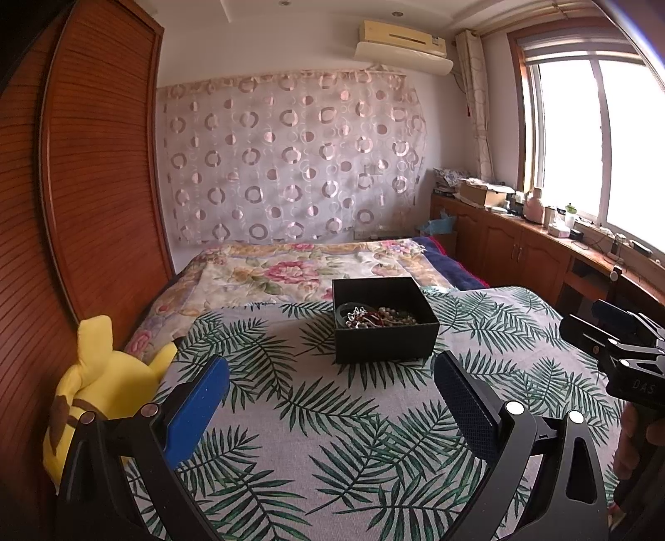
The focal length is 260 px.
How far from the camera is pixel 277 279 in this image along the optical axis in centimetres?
112.6

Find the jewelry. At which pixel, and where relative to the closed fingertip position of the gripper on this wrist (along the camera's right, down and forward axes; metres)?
(376, 316), offset (0.061, 0.012, 0.220)

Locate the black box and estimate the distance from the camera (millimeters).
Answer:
(384, 339), 290 millimeters

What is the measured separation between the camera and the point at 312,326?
0.381m

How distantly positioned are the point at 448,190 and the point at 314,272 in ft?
5.108

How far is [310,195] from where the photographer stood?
2.046m

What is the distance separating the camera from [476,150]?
1.755m

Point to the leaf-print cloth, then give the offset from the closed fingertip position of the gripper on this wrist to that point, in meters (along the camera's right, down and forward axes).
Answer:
[316, 420], offset (-0.016, 0.106, 0.106)

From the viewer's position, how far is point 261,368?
303mm

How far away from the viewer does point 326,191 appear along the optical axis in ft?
6.728

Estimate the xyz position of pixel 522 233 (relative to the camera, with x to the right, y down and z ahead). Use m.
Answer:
(1.155, -0.301, 1.218)

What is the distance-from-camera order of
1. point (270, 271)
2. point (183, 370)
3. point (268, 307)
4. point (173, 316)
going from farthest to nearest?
point (270, 271), point (173, 316), point (268, 307), point (183, 370)

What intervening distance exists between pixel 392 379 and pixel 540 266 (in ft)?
4.601

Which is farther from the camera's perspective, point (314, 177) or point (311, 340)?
point (314, 177)

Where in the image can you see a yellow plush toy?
(106,383)

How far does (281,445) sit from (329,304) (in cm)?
26.0

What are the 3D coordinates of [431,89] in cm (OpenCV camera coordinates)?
(91.1, -178.7, 172.5)

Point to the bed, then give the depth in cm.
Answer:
(290, 266), 129.1 cm

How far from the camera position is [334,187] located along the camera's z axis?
80.61 inches

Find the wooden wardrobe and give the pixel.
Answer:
[95,174]

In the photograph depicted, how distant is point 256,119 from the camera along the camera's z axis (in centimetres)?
167.7

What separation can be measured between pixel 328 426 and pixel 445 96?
267.1 centimetres

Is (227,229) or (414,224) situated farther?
(414,224)
